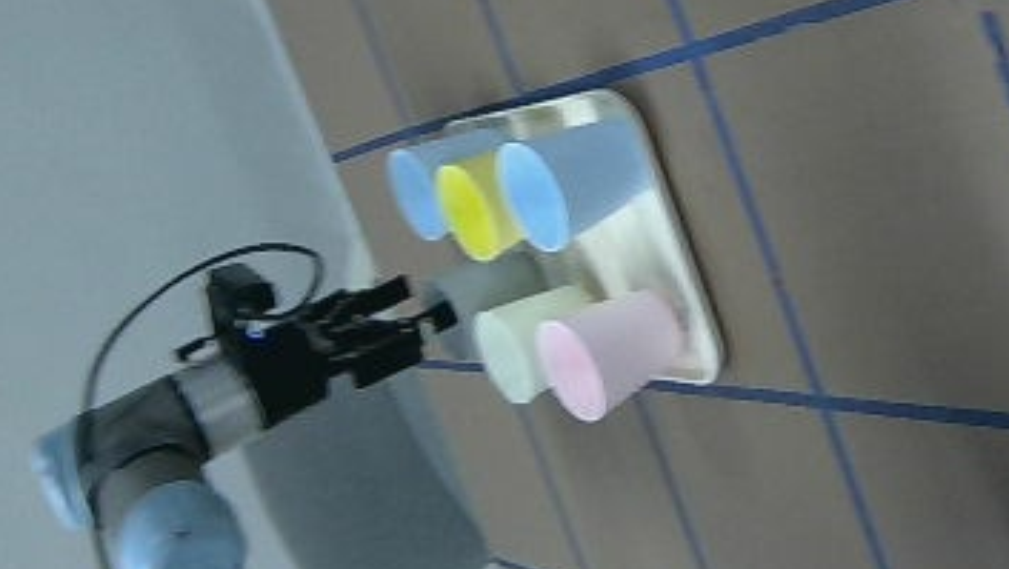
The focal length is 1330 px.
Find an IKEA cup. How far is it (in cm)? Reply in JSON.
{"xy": [598, 353], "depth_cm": 91.1}
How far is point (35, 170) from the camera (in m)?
2.334
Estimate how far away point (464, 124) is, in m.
1.092
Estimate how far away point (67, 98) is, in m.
2.373
